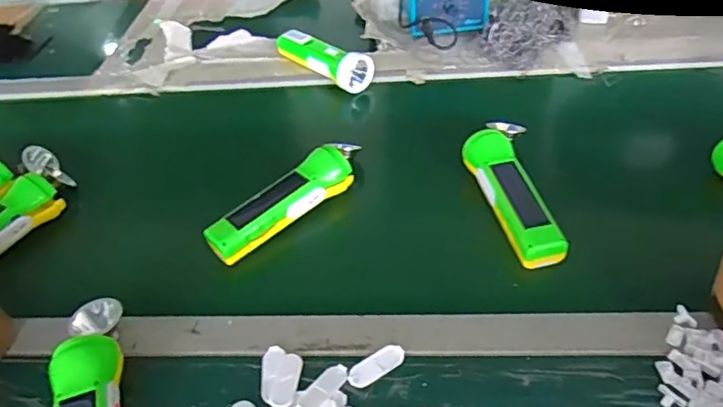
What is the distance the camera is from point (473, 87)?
1.01 m

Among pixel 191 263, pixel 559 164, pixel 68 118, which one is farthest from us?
pixel 559 164

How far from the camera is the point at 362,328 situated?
1.600ft

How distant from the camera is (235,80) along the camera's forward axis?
84.4 centimetres

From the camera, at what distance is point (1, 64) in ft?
3.12

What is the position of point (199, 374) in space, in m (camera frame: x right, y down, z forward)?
(-0.139, 0.147, 0.474)

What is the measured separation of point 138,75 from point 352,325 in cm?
56.5

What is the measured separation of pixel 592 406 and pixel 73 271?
0.57 meters

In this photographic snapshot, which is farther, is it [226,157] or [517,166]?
[226,157]

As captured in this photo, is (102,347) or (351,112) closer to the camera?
(102,347)

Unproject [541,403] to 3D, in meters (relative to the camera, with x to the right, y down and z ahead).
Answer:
(0.140, 0.156, 0.430)

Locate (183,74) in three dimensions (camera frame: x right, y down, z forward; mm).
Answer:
(-276, -200, 855)

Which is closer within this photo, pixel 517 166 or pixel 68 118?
pixel 517 166

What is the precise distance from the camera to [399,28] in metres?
0.91

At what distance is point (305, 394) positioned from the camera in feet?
1.46

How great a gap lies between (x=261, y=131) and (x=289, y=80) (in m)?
0.09

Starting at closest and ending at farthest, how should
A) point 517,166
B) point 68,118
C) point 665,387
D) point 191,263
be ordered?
point 665,387
point 517,166
point 191,263
point 68,118

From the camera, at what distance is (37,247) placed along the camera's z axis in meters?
0.62

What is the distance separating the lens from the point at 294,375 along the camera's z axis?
17.96 inches

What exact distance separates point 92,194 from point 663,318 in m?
0.65

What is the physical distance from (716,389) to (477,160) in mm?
300

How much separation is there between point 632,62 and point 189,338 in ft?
2.21

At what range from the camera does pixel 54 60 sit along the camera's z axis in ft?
3.25
